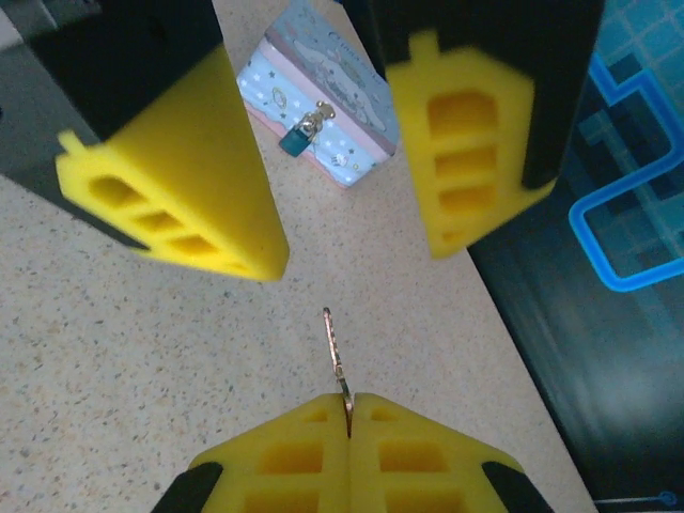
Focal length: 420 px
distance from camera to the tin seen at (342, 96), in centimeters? 42.9
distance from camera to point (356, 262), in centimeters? 45.2
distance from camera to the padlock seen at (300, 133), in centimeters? 43.8
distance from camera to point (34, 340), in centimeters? 23.2
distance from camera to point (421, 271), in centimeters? 53.0
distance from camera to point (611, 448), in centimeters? 56.5
